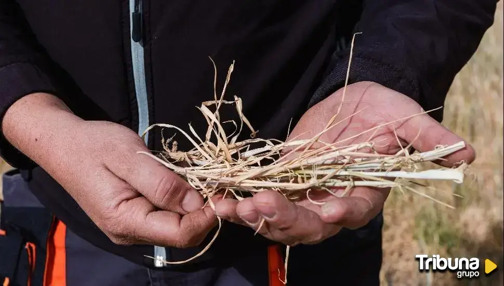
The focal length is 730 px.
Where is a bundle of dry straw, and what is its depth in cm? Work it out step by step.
Position in the image: (290, 159)
Opposite edges: (145, 154), (462, 172)
Size in the image = √((462 − 145)² + (172 − 154)²) = 318 px
True size ≈ 22.0 cm
Distance from the camera = focal length × true size ÷ size in the image = 730 × 22.0 ÷ 318 = 50.5 cm
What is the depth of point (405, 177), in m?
0.480
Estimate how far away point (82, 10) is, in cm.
52.4
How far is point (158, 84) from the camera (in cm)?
53.8
